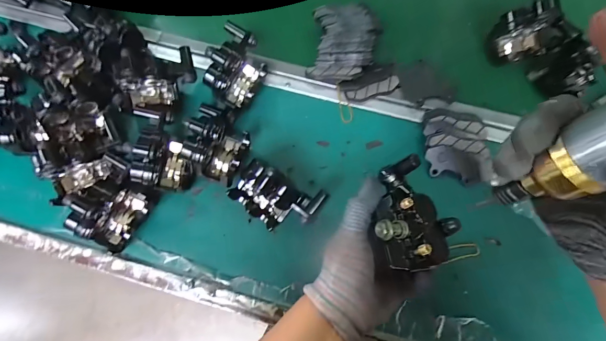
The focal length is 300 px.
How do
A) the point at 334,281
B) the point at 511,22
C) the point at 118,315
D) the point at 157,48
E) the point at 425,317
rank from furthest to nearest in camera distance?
the point at 118,315 → the point at 157,48 → the point at 511,22 → the point at 425,317 → the point at 334,281

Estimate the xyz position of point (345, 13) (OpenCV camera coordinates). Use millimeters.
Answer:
(55, -206, 396)

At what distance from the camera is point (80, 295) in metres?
1.192

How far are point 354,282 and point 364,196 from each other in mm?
71

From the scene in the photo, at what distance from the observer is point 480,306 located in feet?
1.120

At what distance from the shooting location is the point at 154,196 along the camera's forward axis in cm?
36.1

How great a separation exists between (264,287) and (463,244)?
0.784 ft

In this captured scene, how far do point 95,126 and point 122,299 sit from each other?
87.8 centimetres

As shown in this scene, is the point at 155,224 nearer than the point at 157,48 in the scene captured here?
Yes

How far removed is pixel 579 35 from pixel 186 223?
53.9cm

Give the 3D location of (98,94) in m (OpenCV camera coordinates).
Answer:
(-0.259, -0.096, 0.381)

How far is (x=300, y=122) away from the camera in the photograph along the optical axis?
403mm

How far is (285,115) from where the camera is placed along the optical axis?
40.3 centimetres

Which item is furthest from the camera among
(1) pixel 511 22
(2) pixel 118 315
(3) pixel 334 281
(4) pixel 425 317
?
(2) pixel 118 315

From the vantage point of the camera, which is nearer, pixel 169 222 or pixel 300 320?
pixel 300 320

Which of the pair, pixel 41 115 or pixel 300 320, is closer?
pixel 300 320

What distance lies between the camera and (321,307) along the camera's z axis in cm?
24.3

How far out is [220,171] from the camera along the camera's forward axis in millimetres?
358

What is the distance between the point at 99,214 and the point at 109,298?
35.49 inches

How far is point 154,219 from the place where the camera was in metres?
0.360

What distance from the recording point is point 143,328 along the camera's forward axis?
3.455ft

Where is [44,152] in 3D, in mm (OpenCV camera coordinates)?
(-267, -18, 311)

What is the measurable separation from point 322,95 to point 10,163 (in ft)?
1.382
